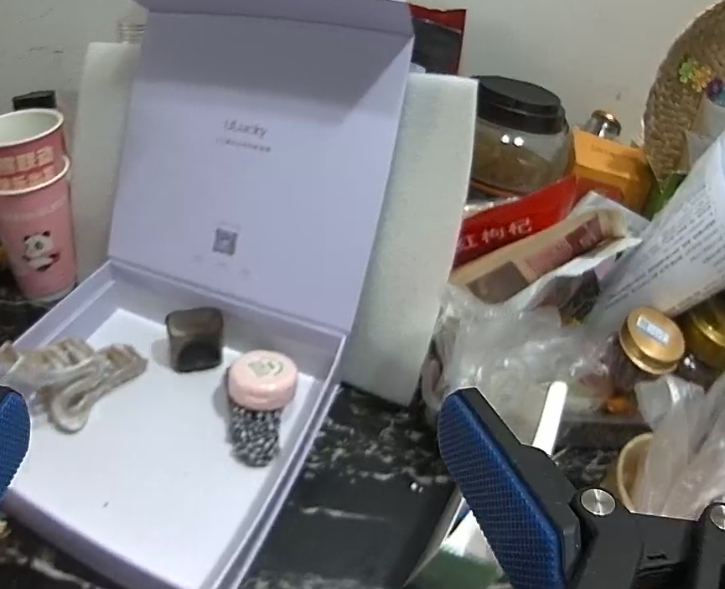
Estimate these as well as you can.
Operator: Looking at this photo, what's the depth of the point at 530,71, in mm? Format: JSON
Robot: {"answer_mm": 557}
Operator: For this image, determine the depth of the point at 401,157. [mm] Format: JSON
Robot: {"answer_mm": 352}
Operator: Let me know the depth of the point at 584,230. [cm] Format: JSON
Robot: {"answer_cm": 33.8}
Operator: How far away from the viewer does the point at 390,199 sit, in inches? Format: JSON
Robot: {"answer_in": 14.2}
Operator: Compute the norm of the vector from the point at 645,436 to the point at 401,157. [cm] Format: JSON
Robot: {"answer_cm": 26.9}
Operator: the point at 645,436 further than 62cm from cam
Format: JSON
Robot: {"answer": false}
